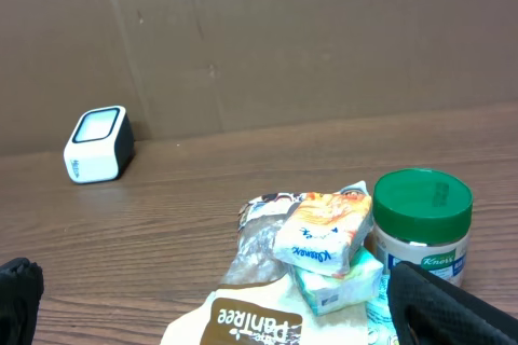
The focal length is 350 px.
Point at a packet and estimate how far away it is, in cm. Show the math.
Pixel: (324, 231)
Opposite edges: (296, 207), (361, 241)
Apparent size = sqrt((361 - 296)^2 + (241 - 207)^2) = 73 px
Physical size ≈ 5.2 cm
Distance = focal length * physical size / apparent size = 350 * 5.2 / 73 = 24.9 cm
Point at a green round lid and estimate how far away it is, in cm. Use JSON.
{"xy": [422, 197], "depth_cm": 25.5}
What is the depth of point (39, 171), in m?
0.66
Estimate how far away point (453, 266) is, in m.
0.24
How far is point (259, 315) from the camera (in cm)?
24.5
